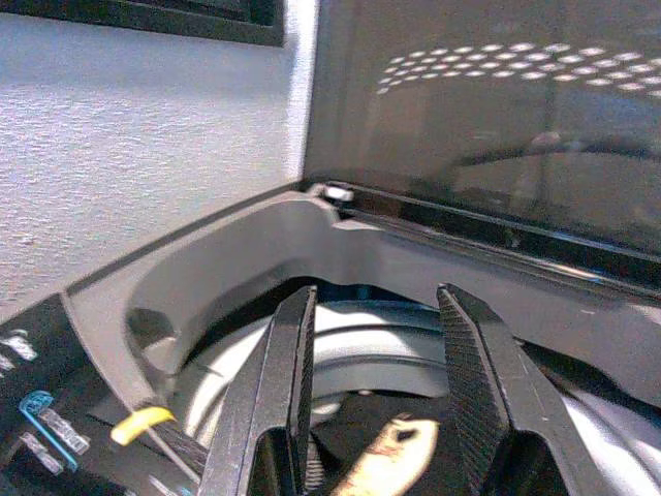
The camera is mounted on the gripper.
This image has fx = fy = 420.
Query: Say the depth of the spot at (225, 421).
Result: 2.8 in
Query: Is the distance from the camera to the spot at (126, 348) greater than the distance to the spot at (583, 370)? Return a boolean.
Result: False
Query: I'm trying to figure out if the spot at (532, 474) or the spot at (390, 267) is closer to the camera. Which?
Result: The spot at (532, 474)
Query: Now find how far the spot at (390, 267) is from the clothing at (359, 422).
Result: 5.9 in
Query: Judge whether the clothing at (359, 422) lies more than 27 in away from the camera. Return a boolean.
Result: False
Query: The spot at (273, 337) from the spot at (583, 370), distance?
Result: 14.1 in
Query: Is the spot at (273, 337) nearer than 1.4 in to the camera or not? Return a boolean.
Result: False
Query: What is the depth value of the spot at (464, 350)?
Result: 3.6 in
